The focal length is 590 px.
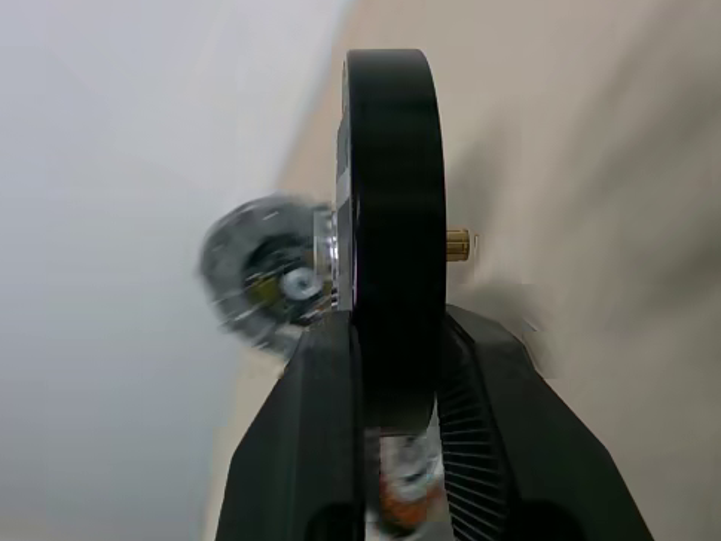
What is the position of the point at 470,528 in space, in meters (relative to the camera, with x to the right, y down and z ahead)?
(0.014, 0.032, 0.075)

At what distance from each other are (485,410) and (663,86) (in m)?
0.17

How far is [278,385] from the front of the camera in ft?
0.24

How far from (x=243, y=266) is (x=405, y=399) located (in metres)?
0.18

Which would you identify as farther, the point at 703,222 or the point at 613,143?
the point at 613,143

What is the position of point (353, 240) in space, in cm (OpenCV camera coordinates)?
(-0.1, -0.4, 8.5)

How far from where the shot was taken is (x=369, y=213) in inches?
3.31

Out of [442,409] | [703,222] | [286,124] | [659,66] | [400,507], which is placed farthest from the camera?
[286,124]

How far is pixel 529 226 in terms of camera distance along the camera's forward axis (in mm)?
243

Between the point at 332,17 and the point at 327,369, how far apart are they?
68.4cm

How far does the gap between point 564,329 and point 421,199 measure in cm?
14.1

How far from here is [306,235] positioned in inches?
9.84

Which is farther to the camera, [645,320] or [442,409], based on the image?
[645,320]

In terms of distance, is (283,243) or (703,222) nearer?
(703,222)

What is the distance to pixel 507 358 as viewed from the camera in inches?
3.01

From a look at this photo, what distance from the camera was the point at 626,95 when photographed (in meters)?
0.21

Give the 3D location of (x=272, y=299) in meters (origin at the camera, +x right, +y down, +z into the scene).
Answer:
(-0.041, 0.014, 0.275)

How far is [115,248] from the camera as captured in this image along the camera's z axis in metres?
0.87

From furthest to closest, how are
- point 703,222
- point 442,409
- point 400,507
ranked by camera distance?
point 400,507
point 703,222
point 442,409

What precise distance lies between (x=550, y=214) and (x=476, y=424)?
176 mm

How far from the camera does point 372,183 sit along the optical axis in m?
0.09

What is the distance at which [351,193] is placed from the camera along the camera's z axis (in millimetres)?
86

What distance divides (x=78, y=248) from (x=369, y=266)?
2.918 ft
